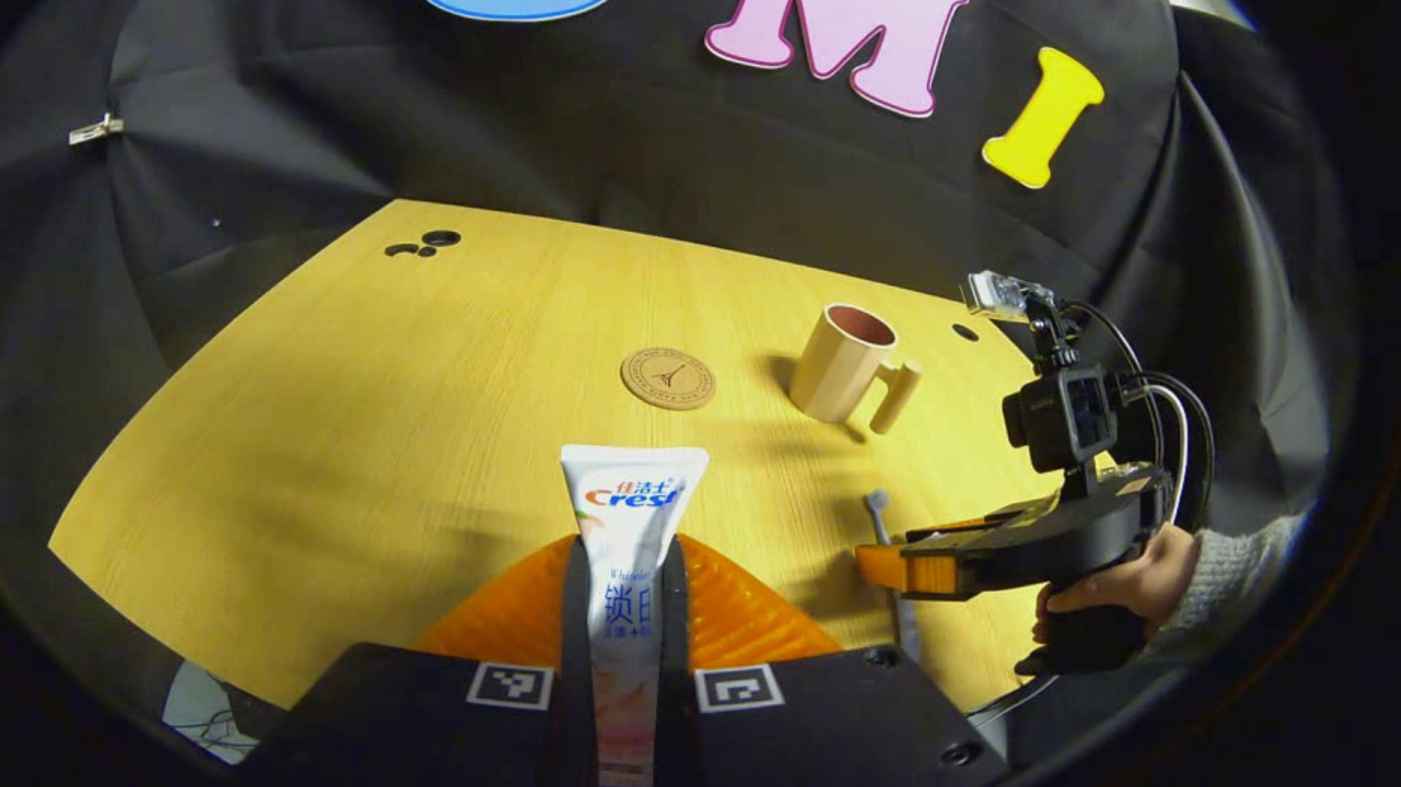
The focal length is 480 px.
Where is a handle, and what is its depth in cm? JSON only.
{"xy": [905, 375], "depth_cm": 35.3}
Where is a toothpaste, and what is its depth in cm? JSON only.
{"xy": [629, 483], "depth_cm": 12.4}
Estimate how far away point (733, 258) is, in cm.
75.0
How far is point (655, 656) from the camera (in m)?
0.087
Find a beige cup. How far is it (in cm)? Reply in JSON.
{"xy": [844, 360], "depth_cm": 39.4}
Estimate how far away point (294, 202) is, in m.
0.604
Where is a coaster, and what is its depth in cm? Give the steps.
Pixel: (670, 378)
Edge pixels: (623, 378), (714, 378)
Size in pixels = 714 - 623 = 91 px
True size ~ 9.4 cm
Depth = focal length * true size / size in pixels = 480 * 9.4 / 91 = 49.6 cm
